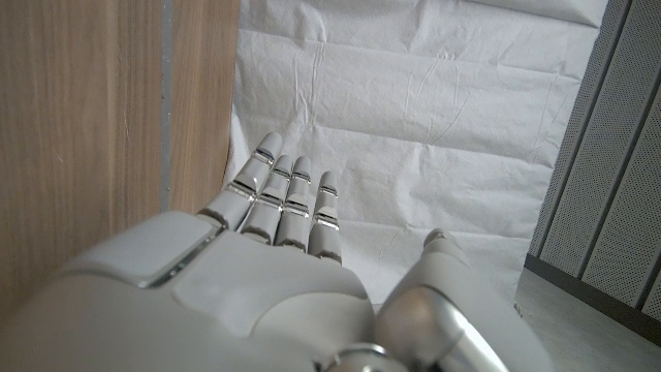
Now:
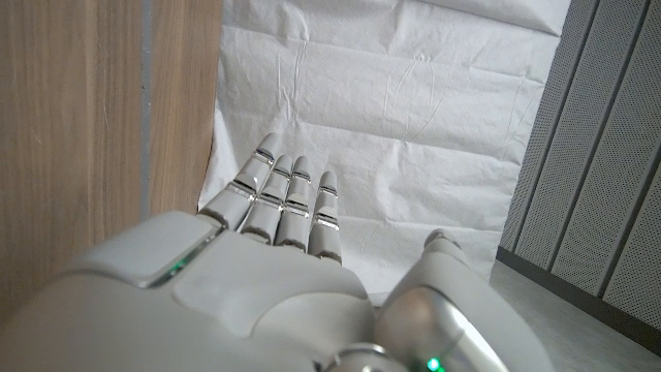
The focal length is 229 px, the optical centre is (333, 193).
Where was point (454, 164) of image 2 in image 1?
[480, 168]
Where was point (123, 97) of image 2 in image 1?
[143, 109]
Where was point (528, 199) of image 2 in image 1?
[555, 202]
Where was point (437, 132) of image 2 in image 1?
[461, 134]
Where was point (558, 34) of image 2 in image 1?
[597, 25]
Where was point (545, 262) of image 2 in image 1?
[575, 270]
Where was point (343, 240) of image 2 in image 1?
[360, 246]
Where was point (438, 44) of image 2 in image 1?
[463, 41]
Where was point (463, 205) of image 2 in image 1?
[488, 210]
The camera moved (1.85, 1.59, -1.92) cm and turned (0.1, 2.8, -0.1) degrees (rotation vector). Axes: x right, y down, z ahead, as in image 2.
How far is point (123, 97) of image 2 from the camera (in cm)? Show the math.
In image 1: (143, 109)
Lens distortion: small, but non-square pixels can throw off triangulation
Estimated depth ≈ 27.5 cm
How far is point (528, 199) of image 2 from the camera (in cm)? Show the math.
In image 1: (555, 202)
Lens distortion: small
With the camera's turn undone = (555, 202) rotated by (-0.1, -2.8, 0.1) degrees = (534, 202)
Disparity in x = 534 - 528 = 6 px, too small to triangulate
Estimated depth ≈ 137.0 cm
